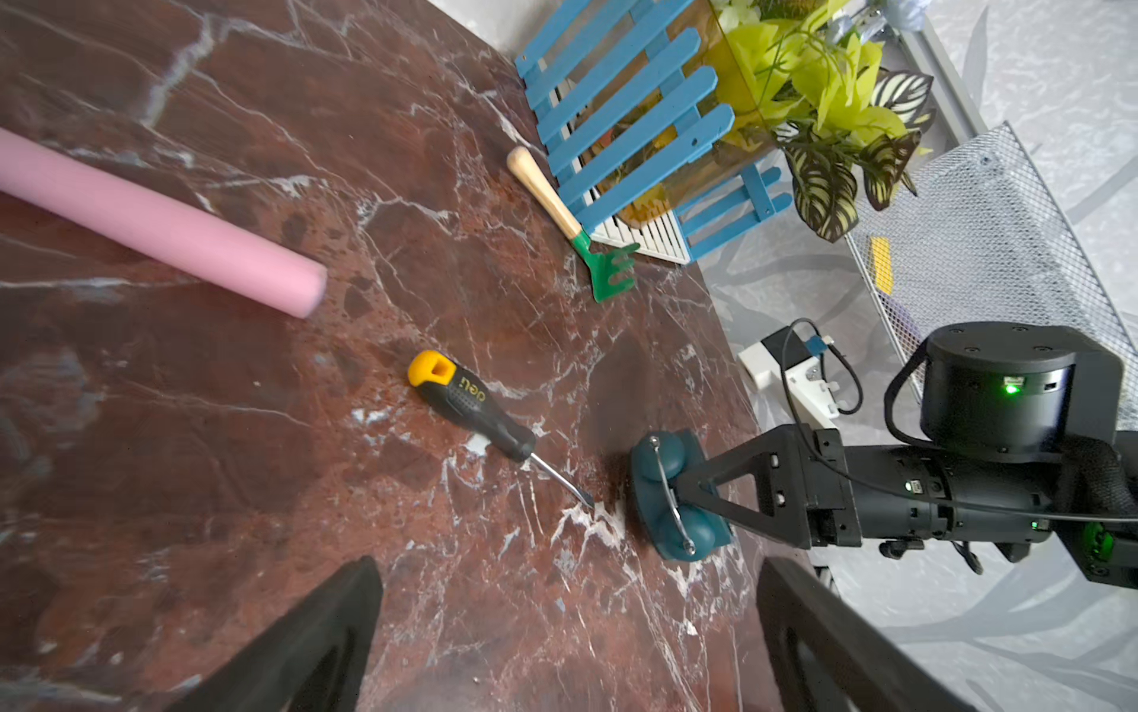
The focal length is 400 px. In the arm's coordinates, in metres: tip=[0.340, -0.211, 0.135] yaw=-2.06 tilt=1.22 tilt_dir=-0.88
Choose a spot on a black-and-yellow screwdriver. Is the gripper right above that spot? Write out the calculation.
Black-and-yellow screwdriver: pixel (452, 389)
Spot straight below the gripper: (352, 606)
Offset right in the image ≈ 0.014 m
Offset up in the image ≈ 0.093 m
Image right, in the arm's axes = (cos(yaw), sin(yaw)) = (cos(-2.06), sin(-2.06)) = (-0.470, -0.883)
Image up, in the arm's axes = (-sin(yaw), cos(yaw)) = (0.883, -0.470)
Move = offset right · image right + offset up · image up = 0.014 · (-0.470, -0.883) + 0.093 · (0.883, -0.470) = (0.076, -0.056) m
Goal = tip + move = (0.340, -0.211) + (0.076, -0.056) = (0.416, -0.267) m
Distance to move = √(0.076² + (-0.056)²) = 0.094 m
Lined up (within 0.02 m)? 0.094 ≥ 0.02, so no
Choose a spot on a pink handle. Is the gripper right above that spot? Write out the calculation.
Pink handle: pixel (175, 233)
Spot straight below the gripper: (352, 606)
Offset right in the image ≈ -0.106 m
Offset up in the image ≈ 0.108 m
Image right, in the arm's axes = (cos(yaw), sin(yaw)) = (cos(-2.06), sin(-2.06)) = (-0.470, -0.883)
Image up, in the arm's axes = (-sin(yaw), cos(yaw)) = (0.883, -0.470)
Move = offset right · image right + offset up · image up = -0.106 · (-0.470, -0.883) + 0.108 · (0.883, -0.470) = (0.145, 0.043) m
Goal = tip + move = (0.340, -0.211) + (0.145, 0.043) = (0.485, -0.168) m
Distance to move = √(0.145² + 0.043²) = 0.151 m
Lined up (within 0.02 m)? 0.151 ≥ 0.02, so no
